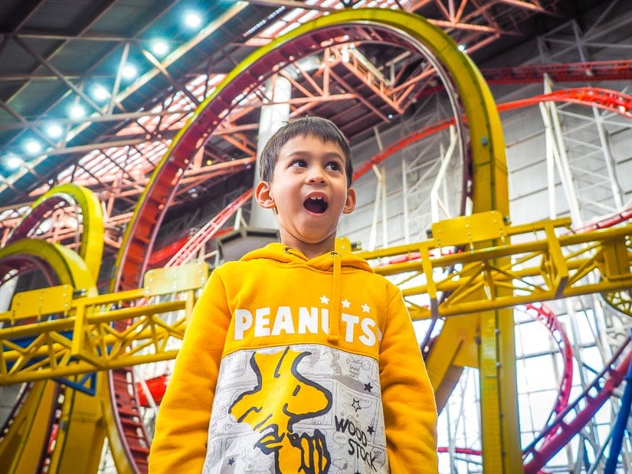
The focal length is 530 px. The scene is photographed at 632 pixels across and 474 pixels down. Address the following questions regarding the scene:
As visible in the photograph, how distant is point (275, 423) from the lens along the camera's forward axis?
119 centimetres

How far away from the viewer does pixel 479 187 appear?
18.4 feet

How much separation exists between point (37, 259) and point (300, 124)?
948 cm

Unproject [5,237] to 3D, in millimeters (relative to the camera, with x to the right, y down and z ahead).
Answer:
(-10911, 0, 18484)

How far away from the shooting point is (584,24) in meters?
15.1

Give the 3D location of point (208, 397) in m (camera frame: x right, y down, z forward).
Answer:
(-0.27, 0.40, 1.31)

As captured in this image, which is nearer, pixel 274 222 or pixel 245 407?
pixel 245 407

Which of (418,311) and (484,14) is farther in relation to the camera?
(484,14)

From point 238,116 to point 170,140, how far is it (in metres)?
2.40

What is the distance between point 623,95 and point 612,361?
7.06 meters

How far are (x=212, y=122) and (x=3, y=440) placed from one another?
6.06 meters

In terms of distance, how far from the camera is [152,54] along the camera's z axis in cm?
1339

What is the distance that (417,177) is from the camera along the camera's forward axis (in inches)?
645

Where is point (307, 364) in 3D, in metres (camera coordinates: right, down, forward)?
(-0.02, 0.32, 1.30)

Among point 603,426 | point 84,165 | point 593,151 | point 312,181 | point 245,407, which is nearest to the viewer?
point 245,407

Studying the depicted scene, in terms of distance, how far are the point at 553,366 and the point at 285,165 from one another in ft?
39.8

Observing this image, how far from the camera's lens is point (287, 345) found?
1342mm

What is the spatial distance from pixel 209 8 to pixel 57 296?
8726 millimetres

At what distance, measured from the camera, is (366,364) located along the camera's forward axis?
1.37 metres

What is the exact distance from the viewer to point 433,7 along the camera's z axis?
16297mm

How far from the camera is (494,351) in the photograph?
497cm

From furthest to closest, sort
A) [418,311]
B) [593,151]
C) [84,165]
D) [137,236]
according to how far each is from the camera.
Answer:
[84,165] → [593,151] → [137,236] → [418,311]

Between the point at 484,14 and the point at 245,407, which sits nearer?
the point at 245,407
